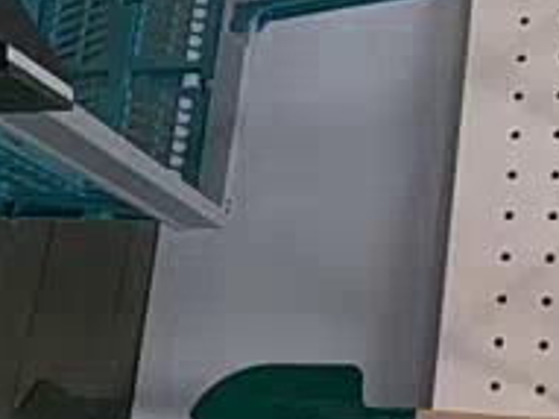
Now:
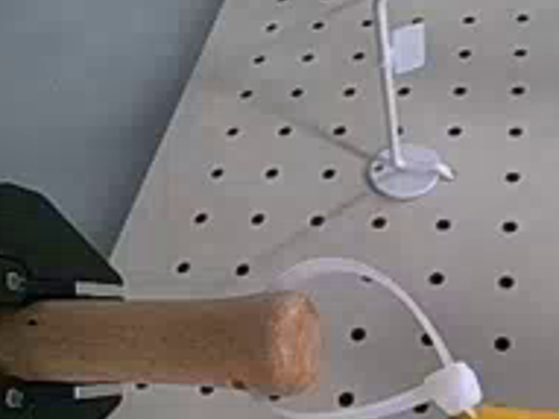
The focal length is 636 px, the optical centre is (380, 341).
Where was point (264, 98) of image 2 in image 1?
[535, 100]
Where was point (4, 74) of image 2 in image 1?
[269, 50]
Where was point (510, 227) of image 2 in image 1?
out of view
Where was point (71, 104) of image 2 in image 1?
[340, 81]
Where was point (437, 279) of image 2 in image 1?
out of view
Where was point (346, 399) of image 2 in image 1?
out of view
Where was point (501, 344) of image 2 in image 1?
out of view
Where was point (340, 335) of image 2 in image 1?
out of view
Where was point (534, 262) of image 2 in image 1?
out of view
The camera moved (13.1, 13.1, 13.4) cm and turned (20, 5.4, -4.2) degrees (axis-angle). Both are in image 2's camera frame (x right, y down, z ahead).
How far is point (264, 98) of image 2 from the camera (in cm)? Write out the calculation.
Match in image 1: (535, 100)
Lens distortion: small
Without the rotation = (535, 100) rotated by (-20, -5.4, 4.2) degrees = (473, 343)
Shift in y = 343 - 98 = 245 px
Pixels from centre = 343 - 341 = 2 px
Depth = (focal length * move down - pixels from centre * move ahead) / shift = (636 * 13.1 - 2 * 13.4) / 245 = (8331.6 - 26.8) / 245 = 8304.8 / 245 = 33.9 cm
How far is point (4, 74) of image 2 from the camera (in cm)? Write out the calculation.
Match in image 1: (269, 50)
Lens distortion: small
Without the rotation = (269, 50) rotated by (-20, -5.4, 4.2) degrees = (231, 278)
Shift in x = 231 - 4 = 227 px
Pixels from centre = 231 - 380 = -149 px
Depth = (focal length * move right - pixels from centre * move ahead) / shift = (636 * 13.1 - (-149) * 13.4) / 227 = (8331.6 - (-1996.6)) / 227 = 10328.2 / 227 = 45.5 cm
